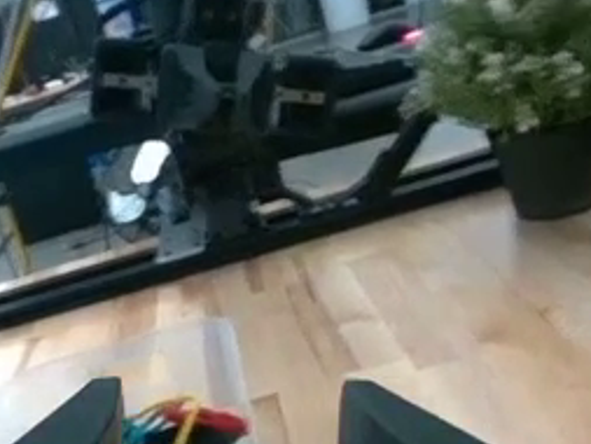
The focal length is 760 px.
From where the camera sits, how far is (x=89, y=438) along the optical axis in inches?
3.17

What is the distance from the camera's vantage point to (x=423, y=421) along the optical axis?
0.302 ft

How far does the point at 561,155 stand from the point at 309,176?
0.703 feet

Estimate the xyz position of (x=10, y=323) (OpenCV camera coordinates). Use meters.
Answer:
(-0.215, 0.076, 0.542)

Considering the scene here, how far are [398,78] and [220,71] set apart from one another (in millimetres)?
258

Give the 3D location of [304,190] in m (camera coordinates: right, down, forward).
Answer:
(0.005, -0.025, 0.635)

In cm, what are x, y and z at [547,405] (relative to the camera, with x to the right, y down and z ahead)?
(10.5, 7.8, 33.6)

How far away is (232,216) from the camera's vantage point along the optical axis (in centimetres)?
61.4

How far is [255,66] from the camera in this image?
0.555 meters

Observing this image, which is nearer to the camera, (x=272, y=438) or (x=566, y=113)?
(x=272, y=438)

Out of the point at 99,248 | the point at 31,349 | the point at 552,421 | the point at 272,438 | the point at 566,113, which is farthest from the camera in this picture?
the point at 99,248

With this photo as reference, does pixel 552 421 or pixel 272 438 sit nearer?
pixel 552 421

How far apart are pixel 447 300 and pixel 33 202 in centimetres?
48.6

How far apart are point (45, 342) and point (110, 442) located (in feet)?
1.432

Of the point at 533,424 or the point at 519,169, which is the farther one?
the point at 519,169

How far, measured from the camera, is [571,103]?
1.692 feet

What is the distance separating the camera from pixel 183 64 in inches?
20.94

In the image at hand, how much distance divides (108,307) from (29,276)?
4.95 inches

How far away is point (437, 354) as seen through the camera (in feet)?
1.266

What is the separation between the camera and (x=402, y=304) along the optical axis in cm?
43.7

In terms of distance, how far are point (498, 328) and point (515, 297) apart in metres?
0.029

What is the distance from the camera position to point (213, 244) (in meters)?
0.570

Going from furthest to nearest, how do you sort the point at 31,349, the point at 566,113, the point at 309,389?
the point at 566,113 → the point at 31,349 → the point at 309,389
